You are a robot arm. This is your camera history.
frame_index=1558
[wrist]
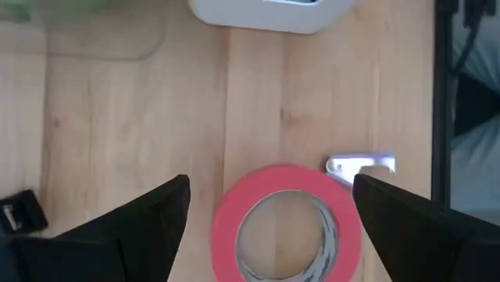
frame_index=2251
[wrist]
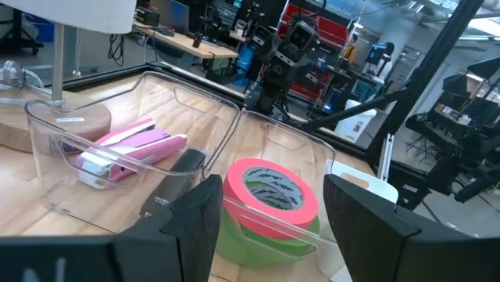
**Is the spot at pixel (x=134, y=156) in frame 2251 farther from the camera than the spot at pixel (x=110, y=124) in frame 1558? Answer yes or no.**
Yes

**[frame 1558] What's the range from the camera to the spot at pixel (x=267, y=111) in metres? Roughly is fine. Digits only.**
0.21

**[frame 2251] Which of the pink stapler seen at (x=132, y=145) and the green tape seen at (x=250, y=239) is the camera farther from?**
pink stapler

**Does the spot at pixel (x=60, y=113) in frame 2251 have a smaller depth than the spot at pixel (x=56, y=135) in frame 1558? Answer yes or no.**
No

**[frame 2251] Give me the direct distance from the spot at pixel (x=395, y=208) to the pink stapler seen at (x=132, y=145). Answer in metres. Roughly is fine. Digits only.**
0.37

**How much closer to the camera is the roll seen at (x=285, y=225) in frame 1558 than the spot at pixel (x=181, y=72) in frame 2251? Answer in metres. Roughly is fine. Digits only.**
0.64

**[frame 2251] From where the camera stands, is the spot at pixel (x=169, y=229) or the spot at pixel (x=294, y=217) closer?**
spot at pixel (x=169, y=229)

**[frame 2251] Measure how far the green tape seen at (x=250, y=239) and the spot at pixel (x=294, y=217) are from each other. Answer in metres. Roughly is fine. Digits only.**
0.05

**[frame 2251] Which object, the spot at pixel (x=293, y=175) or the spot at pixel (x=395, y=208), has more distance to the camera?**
spot at pixel (x=293, y=175)

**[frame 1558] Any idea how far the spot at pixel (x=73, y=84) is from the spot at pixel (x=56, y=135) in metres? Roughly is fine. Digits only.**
0.04

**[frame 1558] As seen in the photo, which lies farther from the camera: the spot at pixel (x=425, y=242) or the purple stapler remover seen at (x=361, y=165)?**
purple stapler remover seen at (x=361, y=165)

